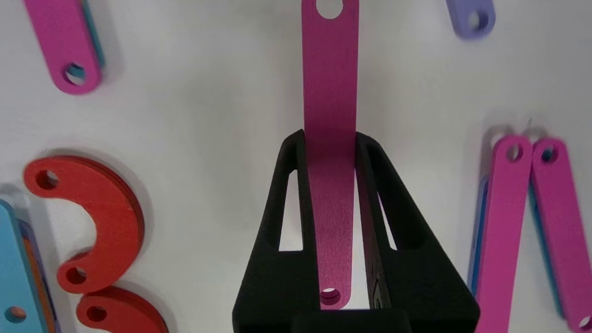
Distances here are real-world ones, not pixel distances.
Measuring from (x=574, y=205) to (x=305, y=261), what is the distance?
0.18 metres

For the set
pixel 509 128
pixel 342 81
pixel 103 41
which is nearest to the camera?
pixel 342 81

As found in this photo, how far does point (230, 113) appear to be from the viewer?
0.541ft

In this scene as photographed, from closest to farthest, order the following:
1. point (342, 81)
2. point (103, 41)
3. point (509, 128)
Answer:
point (342, 81)
point (103, 41)
point (509, 128)

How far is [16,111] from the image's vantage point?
0.523 feet

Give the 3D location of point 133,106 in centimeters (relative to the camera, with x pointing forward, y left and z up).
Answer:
(16.2, 7.7, 2.8)

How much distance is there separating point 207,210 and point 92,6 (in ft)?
0.35

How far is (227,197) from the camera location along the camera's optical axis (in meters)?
0.17

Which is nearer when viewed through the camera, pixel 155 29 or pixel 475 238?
pixel 155 29

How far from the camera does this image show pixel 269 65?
160 millimetres

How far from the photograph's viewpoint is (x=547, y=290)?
203 mm

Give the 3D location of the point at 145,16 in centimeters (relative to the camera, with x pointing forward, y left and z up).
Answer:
(15.2, 6.8, 6.8)

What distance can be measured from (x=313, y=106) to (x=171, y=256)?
0.388ft

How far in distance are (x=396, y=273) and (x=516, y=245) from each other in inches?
5.74

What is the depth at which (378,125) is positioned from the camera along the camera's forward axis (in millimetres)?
171

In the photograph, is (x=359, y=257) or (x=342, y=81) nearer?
(x=342, y=81)

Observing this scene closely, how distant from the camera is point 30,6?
139 mm

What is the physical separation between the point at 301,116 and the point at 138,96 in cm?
7.8

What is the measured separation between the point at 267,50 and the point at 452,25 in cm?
9.1

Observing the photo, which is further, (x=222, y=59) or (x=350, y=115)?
(x=222, y=59)

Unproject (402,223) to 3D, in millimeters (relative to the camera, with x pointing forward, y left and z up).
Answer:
(94, -30, -16)

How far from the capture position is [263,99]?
16.4cm

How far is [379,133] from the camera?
172 mm
